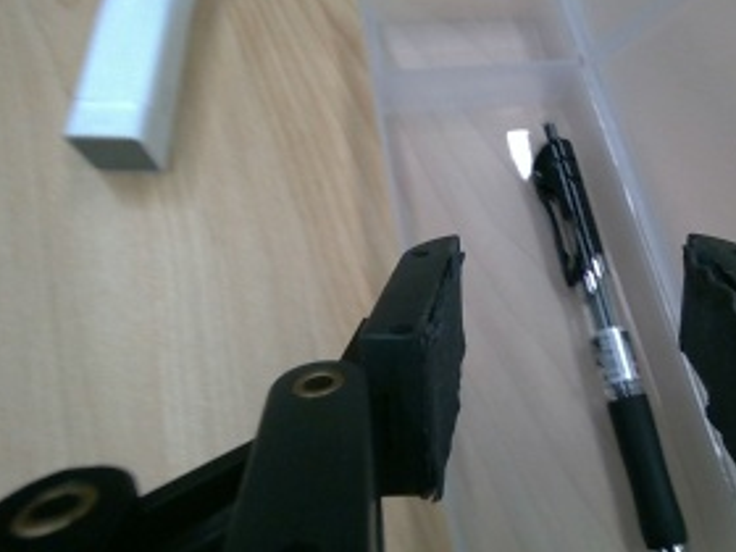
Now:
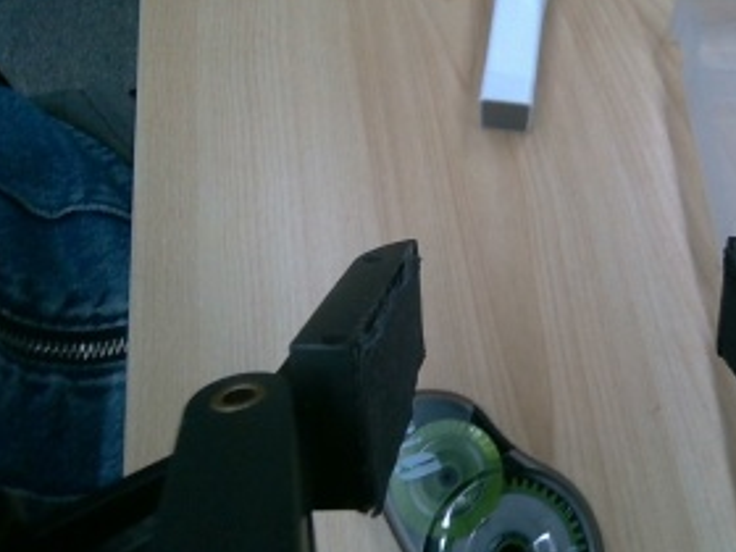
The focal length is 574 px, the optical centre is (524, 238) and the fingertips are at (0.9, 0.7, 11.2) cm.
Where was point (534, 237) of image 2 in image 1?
[163, 308]
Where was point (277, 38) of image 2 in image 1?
out of view
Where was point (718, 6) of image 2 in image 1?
[416, 1]
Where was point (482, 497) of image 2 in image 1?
out of view
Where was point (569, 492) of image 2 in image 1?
out of view
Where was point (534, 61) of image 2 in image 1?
[150, 83]
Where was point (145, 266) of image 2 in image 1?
out of view
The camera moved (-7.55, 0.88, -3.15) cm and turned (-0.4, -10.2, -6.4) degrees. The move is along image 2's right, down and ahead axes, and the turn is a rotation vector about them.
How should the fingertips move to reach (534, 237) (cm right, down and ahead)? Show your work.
In image 1: (163, 308)
Lens distortion: small
Without the rotation = (163, 308) rotated by (0.4, 10.2, 6.4) degrees = (288, 266)
Parallax in x = 288 − 534 = -246 px
Pixels from centre = 288 − 524 = -236 px
Depth = (focal length × move right − pixels from centre × move ahead) ÷ parallax = (574 × (-7.55) − (-236) × (-3.15)) ÷ (-246) = (-4333.7 − 743.4) ÷ (-246) = -5077.1 ÷ (-246) = 20.6 cm
Right of the camera = (x − centre x) × depth ÷ focal length = (534 − 524) × 20.6 ÷ 574 = 0.4 cm
Down from the camera = (y − centre y) × depth ÷ focal length = (237 − 238) × 20.6 ÷ 574 = 0.0 cm
Offset = (right, down, depth) − fingertips = (0.4, 0.0, 20.6) − (0.9, 0.7, 11.2) = (-0.5, -0.7, 9.4) cm
Would closing now pinch that exact spot? no
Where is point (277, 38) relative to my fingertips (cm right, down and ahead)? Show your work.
In image 1: out of view, so can't triangulate
Depth ≈ 23.1 cm
Right of the camera ≈ -10.0 cm
Down from the camera ≈ -8.2 cm
Offset = (right, down, depth) − fingertips = (-10.0, -8.2, 23.1) − (0.9, 0.7, 11.2) = (-10.9, -8.9, 11.9) cm
Would closing now pinch that exact spot? no
